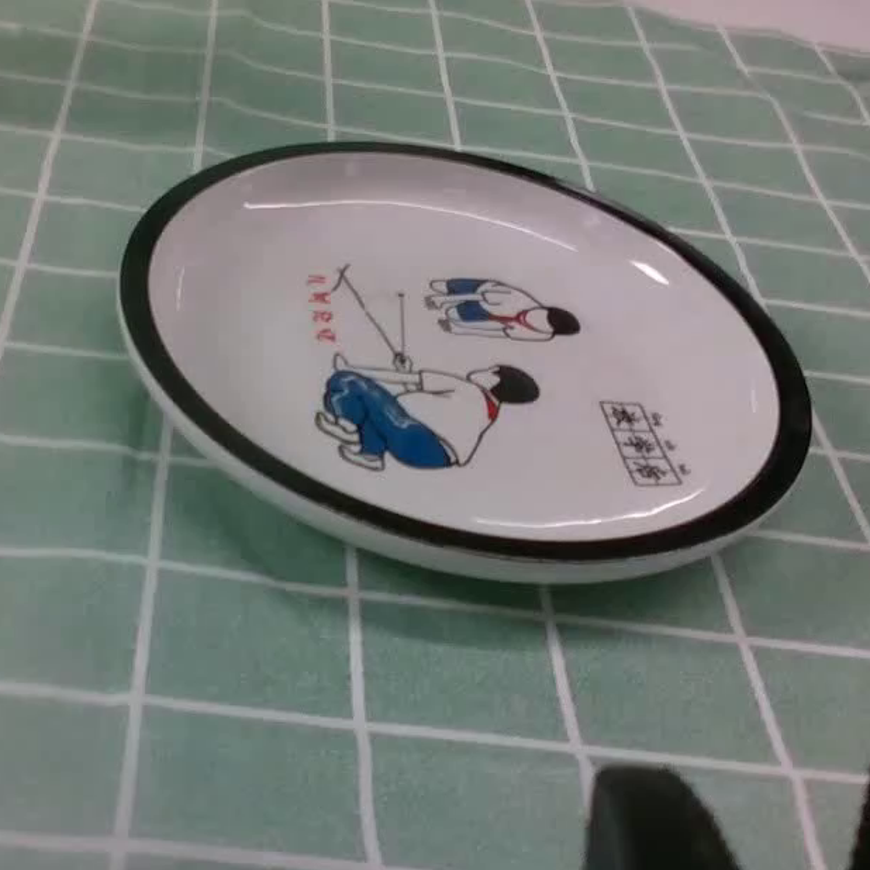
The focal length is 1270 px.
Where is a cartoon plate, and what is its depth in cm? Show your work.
Location: (463, 356)
Endpoints: (124, 252), (797, 476)
Apparent size = √((797 - 124)² + (476 - 252)²) = 709 px
True size ≈ 18.8 cm
Depth = focal length × true size / apparent size = 1270 × 18.8 / 709 = 33.7 cm
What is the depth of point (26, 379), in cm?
34.2
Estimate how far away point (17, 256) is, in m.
0.382
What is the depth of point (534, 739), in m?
0.283
